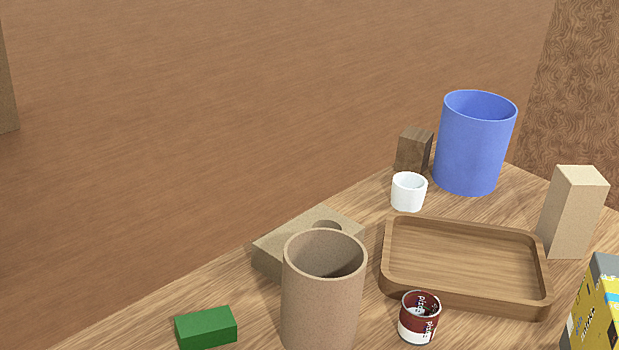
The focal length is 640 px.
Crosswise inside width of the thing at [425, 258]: 103mm
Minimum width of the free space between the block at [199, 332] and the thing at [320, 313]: 35mm
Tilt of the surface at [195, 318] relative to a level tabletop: 0°
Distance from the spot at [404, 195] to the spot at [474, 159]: 93mm
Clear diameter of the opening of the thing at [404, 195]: 32mm
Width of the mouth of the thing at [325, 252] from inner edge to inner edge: 60mm
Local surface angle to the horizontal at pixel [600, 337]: 90°
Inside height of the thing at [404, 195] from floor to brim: 27mm
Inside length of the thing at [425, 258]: 143mm
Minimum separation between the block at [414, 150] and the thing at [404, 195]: 42mm
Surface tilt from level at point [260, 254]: 89°
